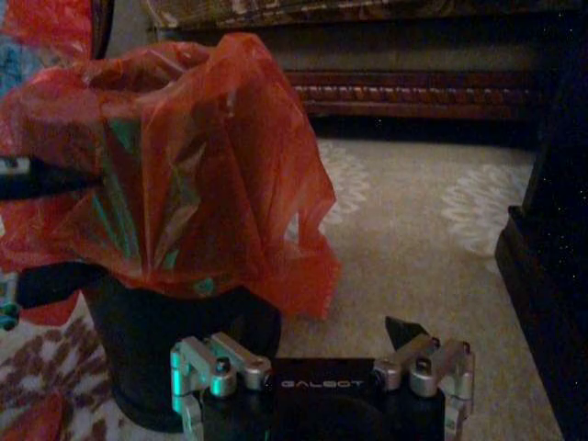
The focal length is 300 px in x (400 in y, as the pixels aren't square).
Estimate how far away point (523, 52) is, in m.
0.681
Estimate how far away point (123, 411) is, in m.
0.343
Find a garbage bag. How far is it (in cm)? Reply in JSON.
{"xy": [195, 132], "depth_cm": 22.8}
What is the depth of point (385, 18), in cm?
65.4
